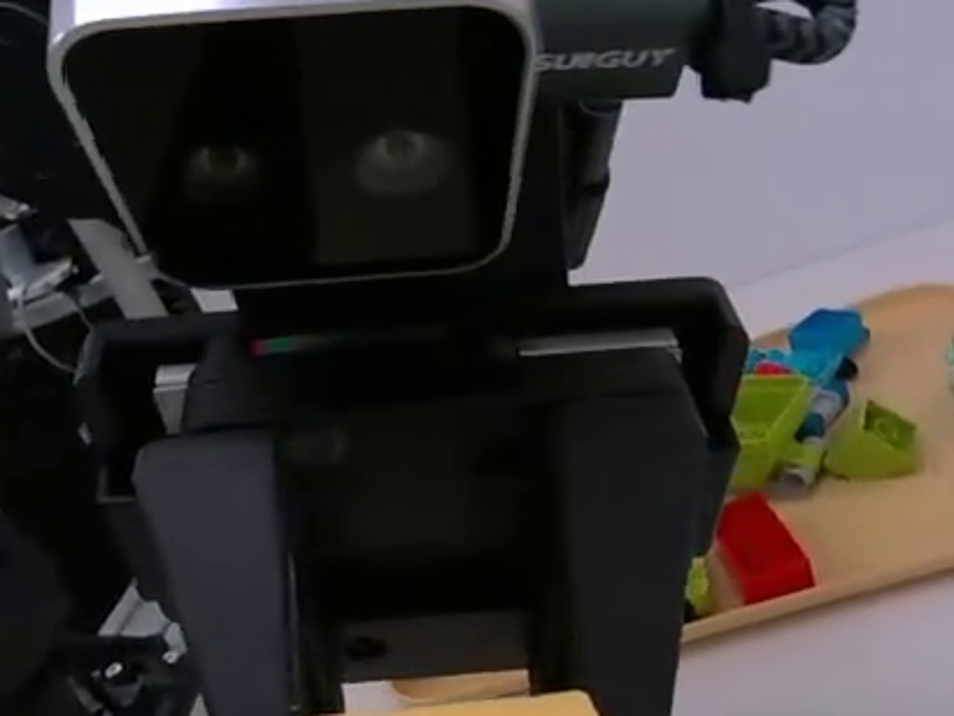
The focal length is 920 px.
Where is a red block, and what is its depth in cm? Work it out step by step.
Location: (769, 566)
Endpoints: (727, 569), (789, 532)
Span in pixels = √((789 - 727)² + (569 - 532)²) = 72 px
Physical span ≈ 3.3 cm
Distance from the camera = focal length · physical span / span in pixels = 920 · 3.3 / 72 = 42.2 cm
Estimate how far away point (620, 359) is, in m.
0.129
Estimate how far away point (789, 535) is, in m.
0.424
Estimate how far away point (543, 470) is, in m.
0.131
